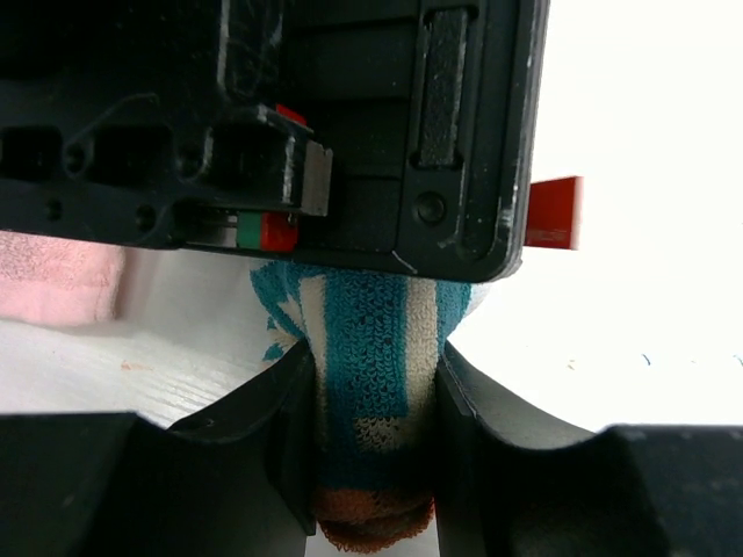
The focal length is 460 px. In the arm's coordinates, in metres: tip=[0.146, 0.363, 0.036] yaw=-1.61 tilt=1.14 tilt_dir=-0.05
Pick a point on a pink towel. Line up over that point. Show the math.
Pink towel: at (58, 283)
Spot straight below the gripper: (376, 340)
Offset right in the picture ≈ -0.114 m
Offset up in the picture ≈ 0.022 m
Picture right, in the arm's axes = (cos(yaw), sin(yaw)) = (cos(-1.61), sin(-1.61)) = (-0.039, -0.999)
Picture up, in the arm's axes = (-sin(yaw), cos(yaw)) = (0.999, -0.039)
Move = offset right × picture right + offset up × picture up = -0.114 × (-0.039, -0.999) + 0.022 × (0.999, -0.039) = (0.026, 0.113) m
Goal = tip + move = (0.146, 0.363) + (0.026, 0.113) = (0.172, 0.476) m
Length of the move = √(0.026² + 0.113²) = 0.116 m
Lined up to begin with (within 0.02 m)? 0.116 ≥ 0.02, so no
